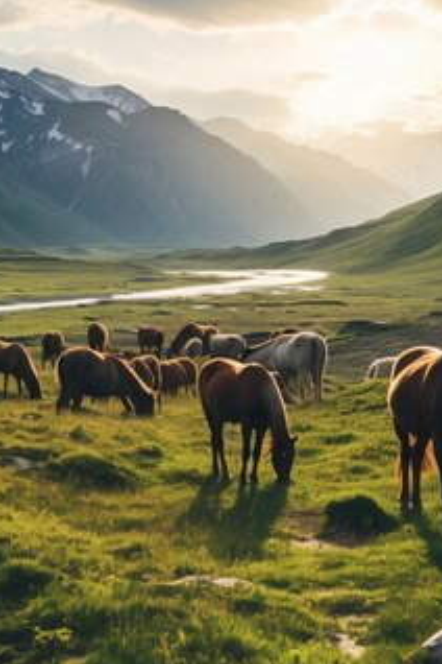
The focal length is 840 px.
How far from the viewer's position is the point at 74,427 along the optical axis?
27973mm

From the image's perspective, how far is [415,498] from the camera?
1933 cm

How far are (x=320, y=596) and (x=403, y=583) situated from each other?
1.61 m

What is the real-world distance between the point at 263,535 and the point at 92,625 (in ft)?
19.6

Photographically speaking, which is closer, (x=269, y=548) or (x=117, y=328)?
(x=269, y=548)

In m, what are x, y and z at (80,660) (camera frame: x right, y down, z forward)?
(-2.02, 4.73, 11.90)

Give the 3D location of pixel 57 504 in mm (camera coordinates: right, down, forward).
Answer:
(-3869, 4084, 19654)

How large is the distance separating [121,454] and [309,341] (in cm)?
1526

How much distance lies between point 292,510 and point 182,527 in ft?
9.87

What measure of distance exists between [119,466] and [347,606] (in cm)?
981

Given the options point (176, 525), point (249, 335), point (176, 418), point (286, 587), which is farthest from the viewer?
point (249, 335)

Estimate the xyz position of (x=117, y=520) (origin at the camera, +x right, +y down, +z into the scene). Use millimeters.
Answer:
(-2332, 4280, 18776)

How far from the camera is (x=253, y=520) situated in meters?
19.0

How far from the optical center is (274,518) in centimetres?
1930

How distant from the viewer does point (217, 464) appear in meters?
24.4

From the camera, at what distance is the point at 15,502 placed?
1939cm

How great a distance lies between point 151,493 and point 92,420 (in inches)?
382

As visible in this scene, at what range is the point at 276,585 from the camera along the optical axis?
1514 centimetres

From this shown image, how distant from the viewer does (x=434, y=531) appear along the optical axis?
17.5 meters

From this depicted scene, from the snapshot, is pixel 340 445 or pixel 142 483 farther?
pixel 340 445

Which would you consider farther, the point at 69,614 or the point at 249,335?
the point at 249,335

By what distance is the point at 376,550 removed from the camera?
1678cm

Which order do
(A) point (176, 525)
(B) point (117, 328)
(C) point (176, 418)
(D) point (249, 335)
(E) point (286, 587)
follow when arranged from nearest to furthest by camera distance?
(E) point (286, 587), (A) point (176, 525), (C) point (176, 418), (D) point (249, 335), (B) point (117, 328)
